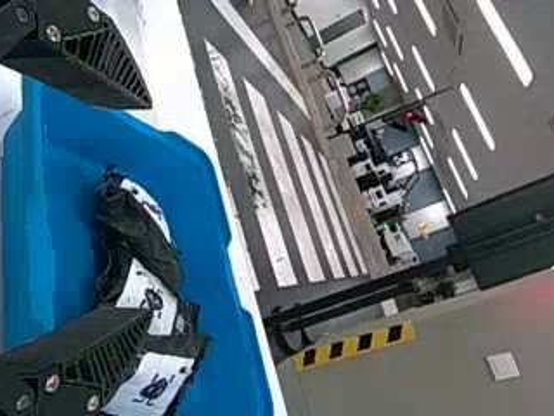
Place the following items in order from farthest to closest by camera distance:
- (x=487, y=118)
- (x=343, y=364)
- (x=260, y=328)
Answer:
(x=487, y=118) > (x=343, y=364) > (x=260, y=328)

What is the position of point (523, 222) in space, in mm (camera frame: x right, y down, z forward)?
(970, 58, 1444)

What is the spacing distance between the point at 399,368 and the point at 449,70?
5979 mm

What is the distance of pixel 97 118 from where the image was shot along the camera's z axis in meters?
0.349

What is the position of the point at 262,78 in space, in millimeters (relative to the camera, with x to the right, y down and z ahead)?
(-184, -1647, 4785)

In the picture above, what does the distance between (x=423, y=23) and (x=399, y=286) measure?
6.438 m

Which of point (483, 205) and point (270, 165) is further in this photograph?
point (270, 165)

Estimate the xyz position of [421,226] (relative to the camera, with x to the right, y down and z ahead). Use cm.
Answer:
(385.9, 48.3, 992.4)

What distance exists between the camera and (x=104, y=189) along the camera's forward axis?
1.102 ft

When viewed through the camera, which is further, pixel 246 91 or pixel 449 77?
pixel 449 77

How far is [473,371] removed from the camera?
2.038 meters

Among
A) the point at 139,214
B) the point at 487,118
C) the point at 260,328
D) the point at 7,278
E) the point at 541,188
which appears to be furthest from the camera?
the point at 487,118

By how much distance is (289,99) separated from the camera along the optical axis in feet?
19.711

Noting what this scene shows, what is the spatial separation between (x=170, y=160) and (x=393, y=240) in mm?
9278

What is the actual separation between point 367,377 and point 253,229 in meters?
1.208

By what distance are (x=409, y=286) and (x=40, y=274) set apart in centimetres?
225.6

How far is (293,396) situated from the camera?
2247 millimetres

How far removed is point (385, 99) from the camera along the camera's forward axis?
887.6 centimetres

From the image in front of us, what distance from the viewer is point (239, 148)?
309.0cm

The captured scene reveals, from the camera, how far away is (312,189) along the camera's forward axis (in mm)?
4959

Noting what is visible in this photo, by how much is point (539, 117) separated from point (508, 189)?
234.9 centimetres

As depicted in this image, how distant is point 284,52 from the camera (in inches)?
290.96

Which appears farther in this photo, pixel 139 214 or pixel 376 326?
pixel 376 326
